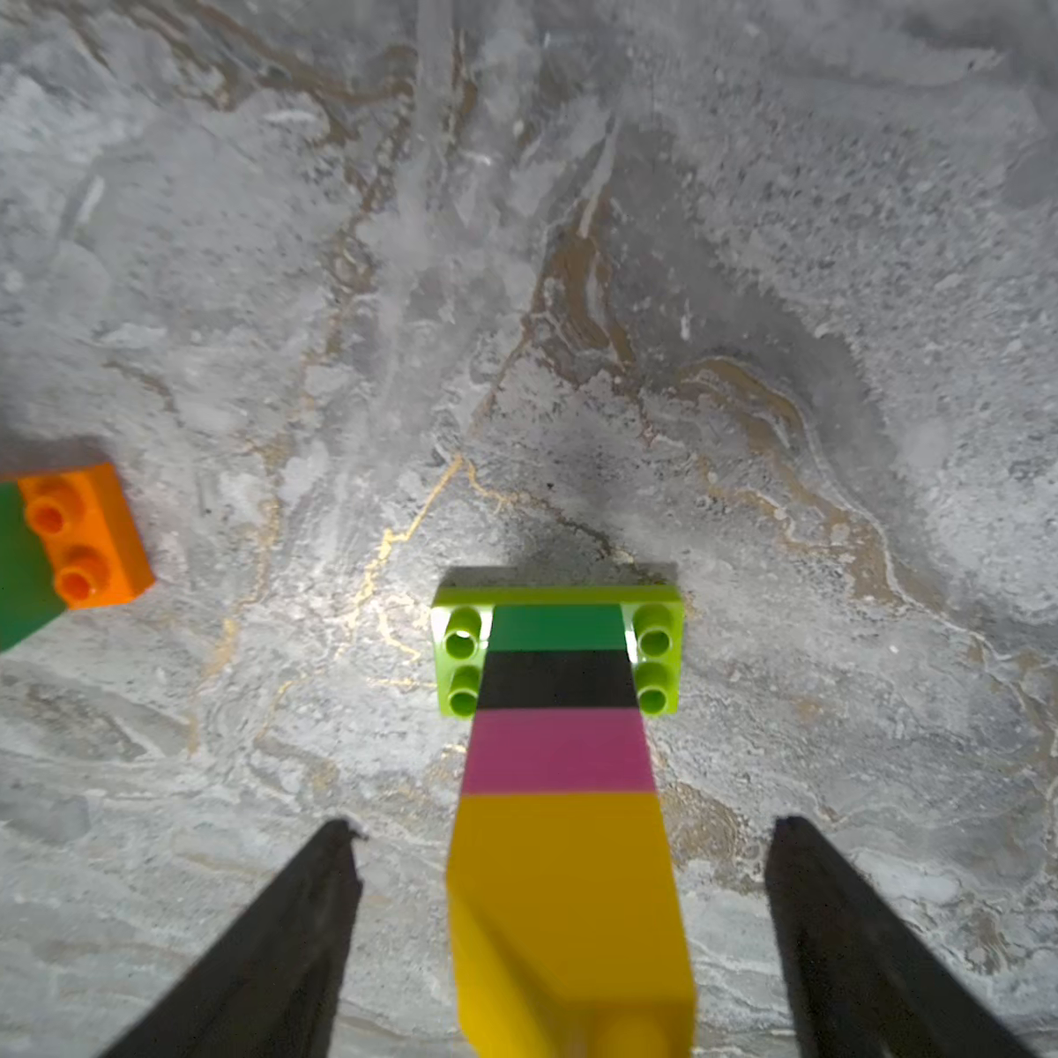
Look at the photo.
Prompt: Tell me the actual length of the pink brick @ (534, 751). Tell me briefly.
Response: 0.030 meters end to end.

Prompt: Which is farther out, the yellow lego brick @ (563, 897) or the pink brick @ (534, 751)? Tell me briefly.
Response: That's the pink brick.

